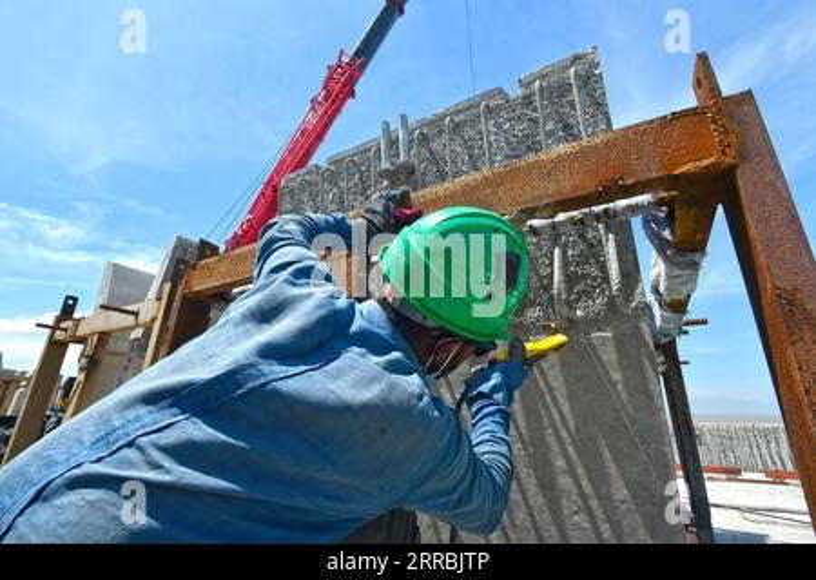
Query: Depth of the yellow tool seen at column 539, row 348 from the viewer? Round it.
Result: Approx. 49 inches.
Query: Depth of the green hard hat seen at column 461, row 270 from the viewer? Round it.
Result: Approx. 36 inches.
Query: Depth of the work glove seen at column 499, row 377 from the viewer? Round it.
Result: Approx. 43 inches.
Query: Depth of the concrete block seen at column 597, row 305 from the viewer? Round it.
Result: Approx. 68 inches.
Query: How wide is the work glove seen at column 499, row 377 from the gripper's point of view? Round it.
Result: Approx. 4 inches.
Query: What would you say the width of the green hard hat seen at column 461, row 270 is? Round it.
Result: Approx. 9 inches.
